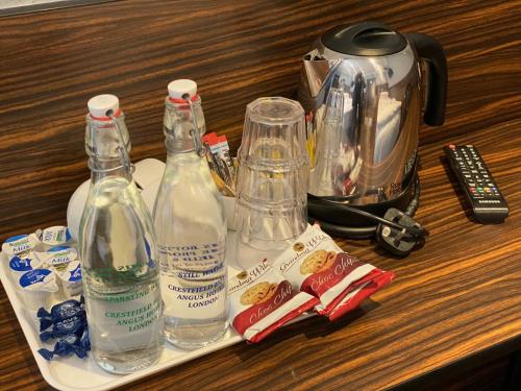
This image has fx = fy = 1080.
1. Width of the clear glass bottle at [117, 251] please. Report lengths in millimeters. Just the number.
65
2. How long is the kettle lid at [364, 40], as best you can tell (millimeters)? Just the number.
87
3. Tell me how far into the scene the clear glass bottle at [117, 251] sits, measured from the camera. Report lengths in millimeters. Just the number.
924
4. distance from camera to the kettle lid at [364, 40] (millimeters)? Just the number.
1096
